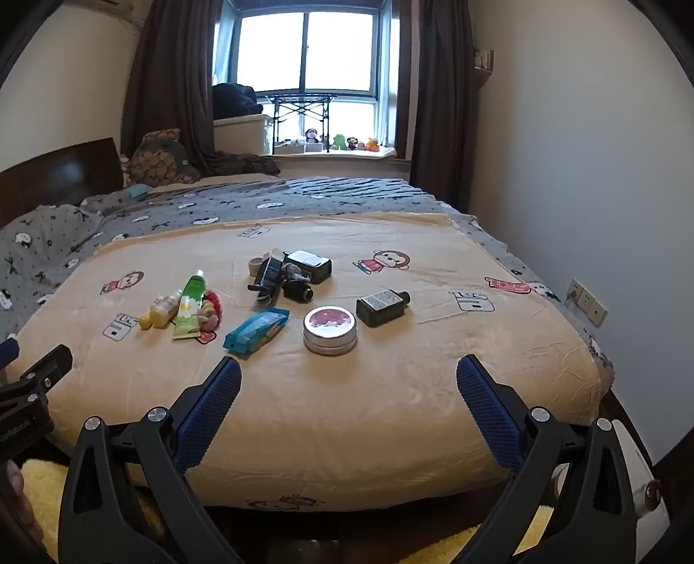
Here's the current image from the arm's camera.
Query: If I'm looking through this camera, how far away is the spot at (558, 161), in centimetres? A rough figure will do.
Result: 92 cm
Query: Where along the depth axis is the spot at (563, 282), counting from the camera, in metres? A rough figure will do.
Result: 1.01 m
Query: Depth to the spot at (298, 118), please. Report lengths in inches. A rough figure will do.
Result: 83 in
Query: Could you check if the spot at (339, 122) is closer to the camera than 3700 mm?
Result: yes
